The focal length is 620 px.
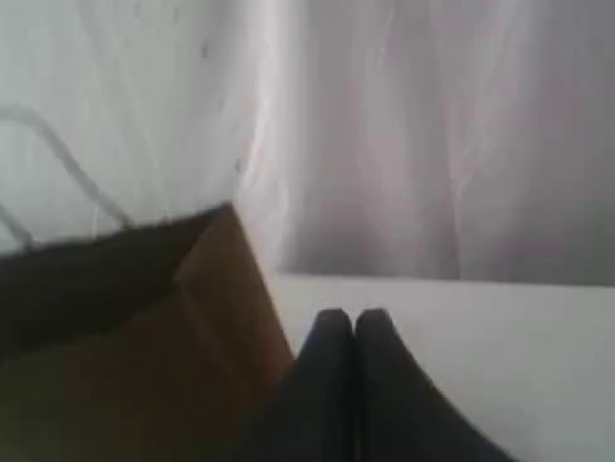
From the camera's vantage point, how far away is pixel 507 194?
0.855 meters

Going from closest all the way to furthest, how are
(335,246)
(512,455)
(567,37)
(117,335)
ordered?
(117,335) < (512,455) < (567,37) < (335,246)

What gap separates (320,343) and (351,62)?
76.4 cm

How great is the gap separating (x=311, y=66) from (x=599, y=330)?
0.492 m

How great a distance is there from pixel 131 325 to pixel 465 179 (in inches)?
24.45

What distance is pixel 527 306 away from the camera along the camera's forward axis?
0.767m

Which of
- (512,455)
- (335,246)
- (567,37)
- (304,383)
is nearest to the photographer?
(304,383)

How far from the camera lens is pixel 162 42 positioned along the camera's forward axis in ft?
2.827

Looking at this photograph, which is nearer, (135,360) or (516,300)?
(135,360)

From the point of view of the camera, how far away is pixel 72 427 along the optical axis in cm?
36.3

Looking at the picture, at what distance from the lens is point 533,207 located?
2.801 feet

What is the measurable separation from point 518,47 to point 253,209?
0.444 metres

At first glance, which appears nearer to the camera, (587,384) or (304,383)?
(304,383)

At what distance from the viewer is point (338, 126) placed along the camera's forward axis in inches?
33.99

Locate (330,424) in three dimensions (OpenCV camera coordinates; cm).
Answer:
(0.3, 2.5, 8.3)

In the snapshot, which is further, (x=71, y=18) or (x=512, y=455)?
(x=71, y=18)

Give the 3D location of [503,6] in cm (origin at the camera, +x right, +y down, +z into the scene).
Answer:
(24.6, -28.0, 75.3)

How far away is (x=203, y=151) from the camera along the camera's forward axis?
3.039ft

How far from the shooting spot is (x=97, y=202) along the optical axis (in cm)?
102.1

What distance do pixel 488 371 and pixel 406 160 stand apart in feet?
1.067

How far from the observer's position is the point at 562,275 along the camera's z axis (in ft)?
2.895

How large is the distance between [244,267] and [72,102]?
0.643 metres

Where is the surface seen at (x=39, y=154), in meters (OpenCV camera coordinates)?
(-0.422, -0.122, 1.005)
